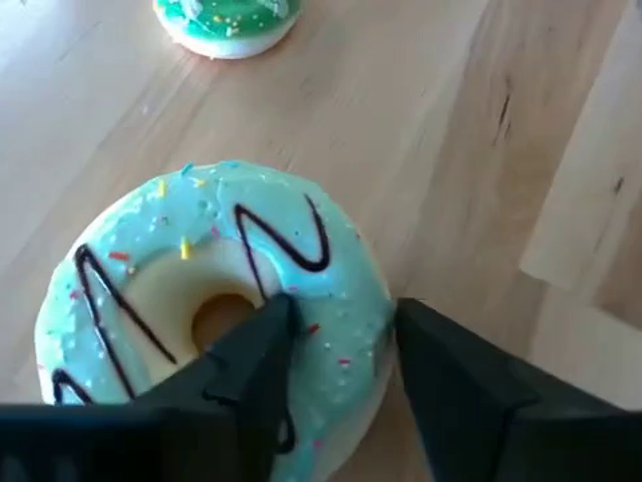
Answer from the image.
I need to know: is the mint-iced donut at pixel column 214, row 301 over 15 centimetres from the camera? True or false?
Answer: False
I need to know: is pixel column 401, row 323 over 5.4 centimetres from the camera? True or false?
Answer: True
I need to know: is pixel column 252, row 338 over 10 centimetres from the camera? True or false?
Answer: False
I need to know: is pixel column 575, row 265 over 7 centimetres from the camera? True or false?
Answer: True
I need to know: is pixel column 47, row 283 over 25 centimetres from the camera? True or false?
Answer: False
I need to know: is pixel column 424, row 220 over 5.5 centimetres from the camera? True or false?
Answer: True
